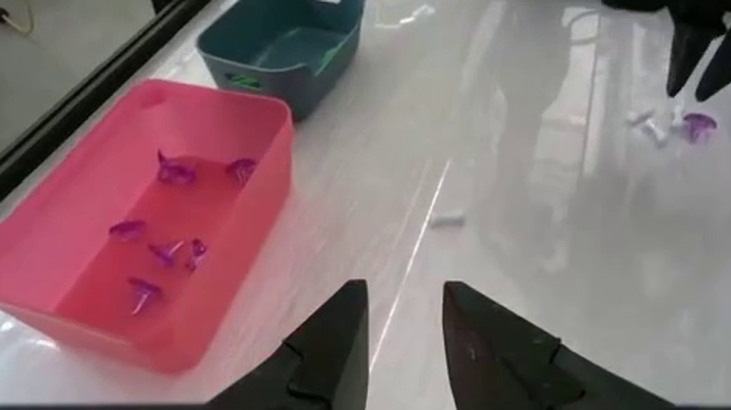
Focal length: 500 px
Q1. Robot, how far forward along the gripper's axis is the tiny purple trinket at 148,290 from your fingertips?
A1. 18.7 centimeters

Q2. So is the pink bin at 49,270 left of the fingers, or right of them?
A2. left

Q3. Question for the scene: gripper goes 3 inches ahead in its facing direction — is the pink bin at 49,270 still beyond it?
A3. yes

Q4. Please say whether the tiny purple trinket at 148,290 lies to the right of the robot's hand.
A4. no

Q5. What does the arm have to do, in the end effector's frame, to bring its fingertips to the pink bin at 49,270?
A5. left by 20.6 centimeters / down by 8.1 centimeters / forward by 17.9 centimeters

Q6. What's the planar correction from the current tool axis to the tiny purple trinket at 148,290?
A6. left by 14.9 centimeters / down by 9.9 centimeters

